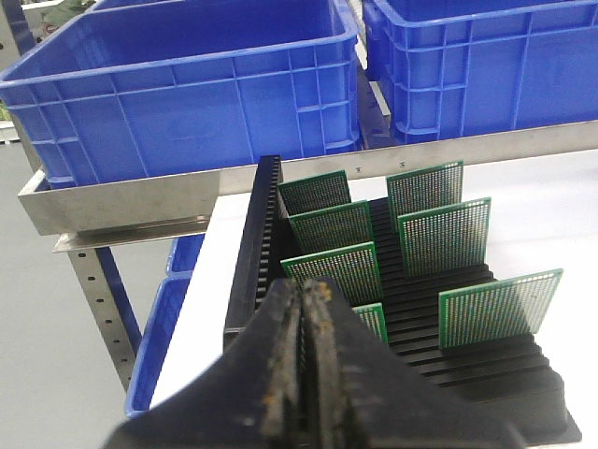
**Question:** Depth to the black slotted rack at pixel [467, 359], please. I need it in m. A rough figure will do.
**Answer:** 0.28 m.

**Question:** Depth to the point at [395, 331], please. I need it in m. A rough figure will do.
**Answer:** 0.31 m.

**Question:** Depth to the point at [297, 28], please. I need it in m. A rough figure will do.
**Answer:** 0.79 m.

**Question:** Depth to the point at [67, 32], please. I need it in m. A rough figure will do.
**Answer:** 0.70 m.

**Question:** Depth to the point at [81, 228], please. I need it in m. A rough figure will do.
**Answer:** 0.63 m.

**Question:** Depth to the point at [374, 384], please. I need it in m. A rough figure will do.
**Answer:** 0.07 m.

